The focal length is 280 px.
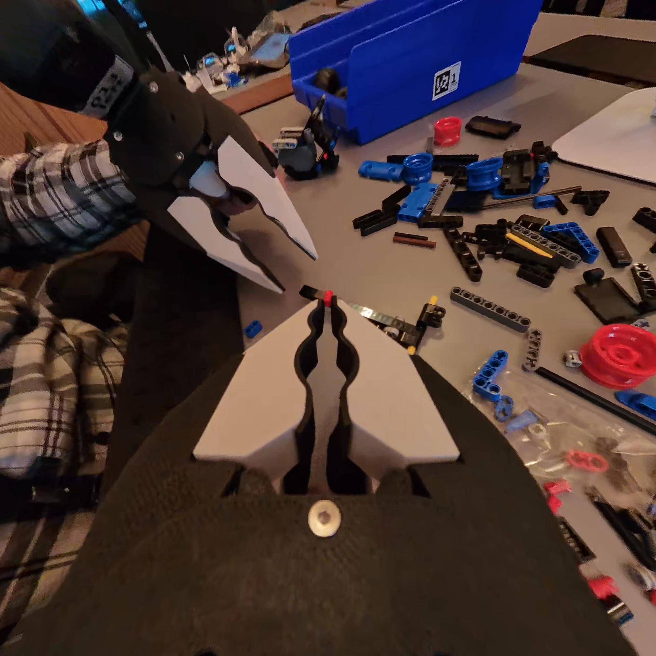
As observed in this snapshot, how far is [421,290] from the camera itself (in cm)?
22.3

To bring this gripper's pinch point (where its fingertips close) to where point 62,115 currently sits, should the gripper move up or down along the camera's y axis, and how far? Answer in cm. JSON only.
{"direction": "up", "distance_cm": 34.4}

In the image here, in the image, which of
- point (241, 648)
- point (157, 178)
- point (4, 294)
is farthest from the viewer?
point (4, 294)

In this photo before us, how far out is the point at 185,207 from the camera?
202 millimetres

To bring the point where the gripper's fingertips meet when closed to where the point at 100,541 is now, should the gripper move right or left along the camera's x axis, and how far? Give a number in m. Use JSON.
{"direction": "left", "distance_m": 0.041}

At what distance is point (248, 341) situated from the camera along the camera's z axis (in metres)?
0.233

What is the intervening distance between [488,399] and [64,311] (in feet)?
2.045

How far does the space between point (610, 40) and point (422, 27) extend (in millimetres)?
325

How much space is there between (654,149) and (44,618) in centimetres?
44.5

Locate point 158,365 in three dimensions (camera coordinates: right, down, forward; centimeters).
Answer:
(-13.1, 2.9, 21.2)

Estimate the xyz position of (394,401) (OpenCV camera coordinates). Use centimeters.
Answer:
(1.9, 2.1, 7.8)

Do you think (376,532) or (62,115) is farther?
(62,115)

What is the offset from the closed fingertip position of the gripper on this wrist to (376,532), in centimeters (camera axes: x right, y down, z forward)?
(0.8, 5.0, -10.5)

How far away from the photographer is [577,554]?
120mm

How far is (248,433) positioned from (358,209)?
28.8cm

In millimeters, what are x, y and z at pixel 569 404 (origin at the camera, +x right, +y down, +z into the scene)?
(130, 41, 148)

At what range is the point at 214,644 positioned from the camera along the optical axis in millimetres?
37

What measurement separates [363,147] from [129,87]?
29.0 cm

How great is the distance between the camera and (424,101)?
37.8 centimetres

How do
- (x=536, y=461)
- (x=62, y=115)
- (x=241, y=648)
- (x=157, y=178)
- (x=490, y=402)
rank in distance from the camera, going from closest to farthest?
(x=241, y=648) → (x=536, y=461) → (x=490, y=402) → (x=157, y=178) → (x=62, y=115)

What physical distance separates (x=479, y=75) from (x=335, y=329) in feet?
1.582

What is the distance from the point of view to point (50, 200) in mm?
288

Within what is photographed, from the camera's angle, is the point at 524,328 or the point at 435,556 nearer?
the point at 435,556

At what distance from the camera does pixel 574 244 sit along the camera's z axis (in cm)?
20.8

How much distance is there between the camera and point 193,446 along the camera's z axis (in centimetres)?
6.5

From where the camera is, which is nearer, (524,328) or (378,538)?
(378,538)

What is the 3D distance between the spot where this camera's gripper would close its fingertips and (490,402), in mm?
114
